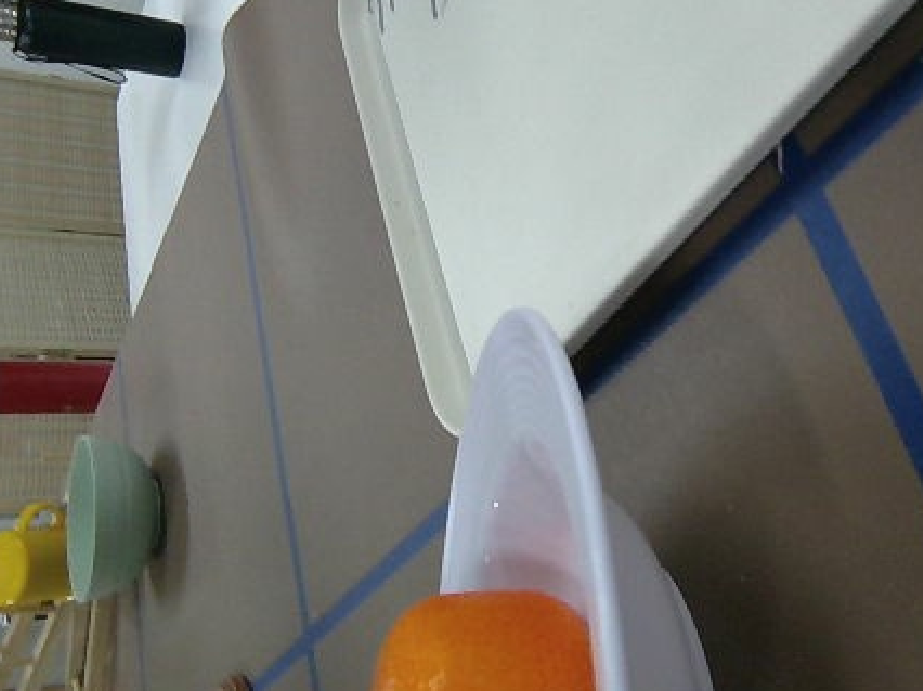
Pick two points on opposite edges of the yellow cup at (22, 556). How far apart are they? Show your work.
True span ≈ 7.8 cm
Endpoints: (20, 515), (25, 603)
Span in the image = √((25 - 20)² + (603 - 515)²) = 88 px
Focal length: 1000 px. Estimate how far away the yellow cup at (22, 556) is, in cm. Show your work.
Distance from the camera = focal length × true span / span in the image = 1000 × 7.8 / 88 = 88.6 cm
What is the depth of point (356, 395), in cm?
49.3
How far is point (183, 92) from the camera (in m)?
1.258
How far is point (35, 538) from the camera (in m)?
0.901
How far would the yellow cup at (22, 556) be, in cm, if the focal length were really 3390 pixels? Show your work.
Distance from the camera = focal length × true span / span in the image = 3390 × 7.8 / 88 = 300.5 cm
